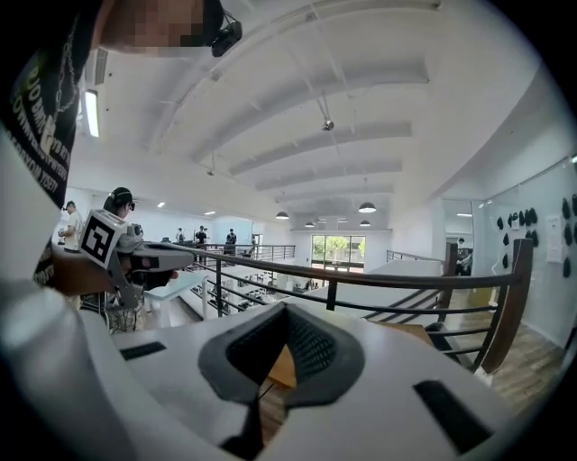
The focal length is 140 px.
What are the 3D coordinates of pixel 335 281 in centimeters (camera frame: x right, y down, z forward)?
(32.6, 32.2, 88.8)

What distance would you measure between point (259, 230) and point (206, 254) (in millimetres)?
4487

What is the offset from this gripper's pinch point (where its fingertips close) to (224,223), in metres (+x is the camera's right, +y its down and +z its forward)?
(-2.886, -0.549, 5.672)

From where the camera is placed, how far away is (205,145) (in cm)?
287.7

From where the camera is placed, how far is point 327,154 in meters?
3.509

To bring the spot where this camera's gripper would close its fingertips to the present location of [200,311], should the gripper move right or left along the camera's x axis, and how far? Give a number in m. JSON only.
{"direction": "left", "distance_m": 1.293}

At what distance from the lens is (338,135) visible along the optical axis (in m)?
2.739

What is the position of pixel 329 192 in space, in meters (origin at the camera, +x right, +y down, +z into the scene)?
(1.756, -1.828, 5.572)

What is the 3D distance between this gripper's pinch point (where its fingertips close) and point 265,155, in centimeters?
443.2

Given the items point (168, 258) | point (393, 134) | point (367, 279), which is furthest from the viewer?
point (393, 134)

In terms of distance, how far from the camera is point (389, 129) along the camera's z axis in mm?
2142

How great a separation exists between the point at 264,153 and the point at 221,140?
1.326 metres

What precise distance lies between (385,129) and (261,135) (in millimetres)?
2871

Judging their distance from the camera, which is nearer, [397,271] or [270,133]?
[397,271]

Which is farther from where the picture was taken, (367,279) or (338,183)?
(338,183)

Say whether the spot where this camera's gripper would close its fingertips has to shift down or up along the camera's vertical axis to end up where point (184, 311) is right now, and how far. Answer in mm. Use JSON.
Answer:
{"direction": "down", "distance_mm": 1199}

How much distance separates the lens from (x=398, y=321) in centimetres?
161.4

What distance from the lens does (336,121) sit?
2.299m

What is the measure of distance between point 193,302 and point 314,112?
4.118 metres

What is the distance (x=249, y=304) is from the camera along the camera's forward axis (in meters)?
5.459

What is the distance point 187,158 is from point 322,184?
477.6 cm

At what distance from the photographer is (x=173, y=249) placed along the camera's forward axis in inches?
8.07

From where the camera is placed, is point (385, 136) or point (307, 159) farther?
point (307, 159)

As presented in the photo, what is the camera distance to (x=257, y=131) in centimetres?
268.3

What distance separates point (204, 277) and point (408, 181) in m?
4.986

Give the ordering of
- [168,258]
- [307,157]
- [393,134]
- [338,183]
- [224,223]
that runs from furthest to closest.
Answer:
[224,223] > [338,183] > [307,157] > [393,134] > [168,258]

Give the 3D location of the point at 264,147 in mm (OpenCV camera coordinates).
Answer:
(-655, -2403, 3332)
